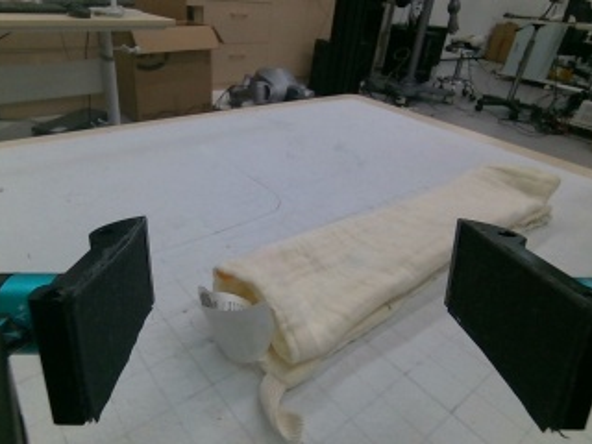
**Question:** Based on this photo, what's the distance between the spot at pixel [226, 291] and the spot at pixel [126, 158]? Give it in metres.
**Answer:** 0.237 m

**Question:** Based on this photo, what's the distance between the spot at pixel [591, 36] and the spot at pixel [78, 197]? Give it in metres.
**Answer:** 4.296 m

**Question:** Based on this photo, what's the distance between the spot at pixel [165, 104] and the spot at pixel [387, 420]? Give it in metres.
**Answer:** 2.475 m

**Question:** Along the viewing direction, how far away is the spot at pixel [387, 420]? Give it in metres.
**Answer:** 0.174 m

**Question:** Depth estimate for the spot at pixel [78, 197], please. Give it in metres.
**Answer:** 0.298 m

